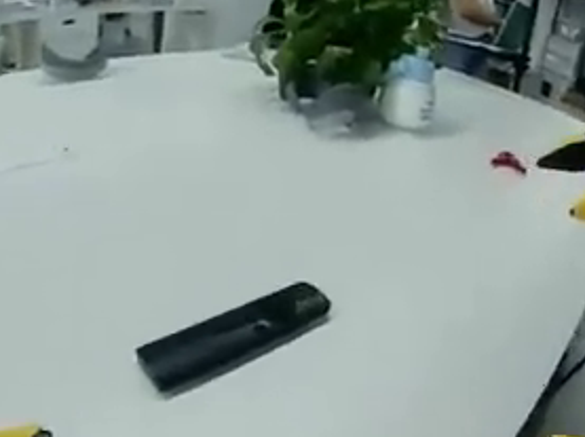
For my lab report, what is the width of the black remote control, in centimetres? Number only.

3.8

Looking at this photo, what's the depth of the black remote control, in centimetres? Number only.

29.7

